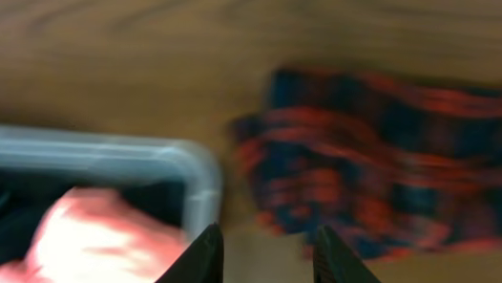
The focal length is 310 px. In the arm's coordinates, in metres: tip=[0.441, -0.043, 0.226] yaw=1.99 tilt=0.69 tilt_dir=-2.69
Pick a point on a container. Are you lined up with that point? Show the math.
Container: pixel (13, 150)
Going straight down, the gripper lands at: (274, 227)
Error right in the image: about -0.190 m
Error up in the image: about 0.054 m
Image right, in the arm's axes = (cos(yaw), sin(yaw)) = (cos(1.99), sin(1.99)) = (-0.407, 0.913)
Image up, in the arm's axes = (-sin(yaw), cos(yaw)) = (-0.913, -0.407)
Move = error right * image right + error up * image up = -0.190 * (-0.407, 0.913) + 0.054 * (-0.913, -0.407) = (0.028, -0.195) m
Target = tip + move = (0.441, -0.043) + (0.028, -0.195) = (0.469, -0.238) m
Length of the move = sqrt(0.028^2 + (-0.195)^2) = 0.197 m
Lined up (within 0.02 m)? 0.197 >= 0.02, so no
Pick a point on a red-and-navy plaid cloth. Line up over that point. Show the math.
Red-and-navy plaid cloth: pixel (427, 167)
Going straight down, the gripper lands at: (274, 227)
Error right in the image: about 0.148 m
Error up in the image: about 0.057 m
Image right, in the arm's axes = (cos(yaw), sin(yaw)) = (cos(1.99), sin(1.99)) = (-0.407, 0.913)
Image up, in the arm's axes = (-sin(yaw), cos(yaw)) = (-0.913, -0.407)
Move = error right * image right + error up * image up = 0.148 * (-0.407, 0.913) + 0.057 * (-0.913, -0.407) = (-0.112, 0.112) m
Target = tip + move = (0.441, -0.043) + (-0.112, 0.112) = (0.329, 0.069) m
Length of the move = sqrt((-0.112)^2 + 0.112^2) = 0.158 m
Lined up before the move (within 0.02 m)? 0.158 >= 0.02, so no
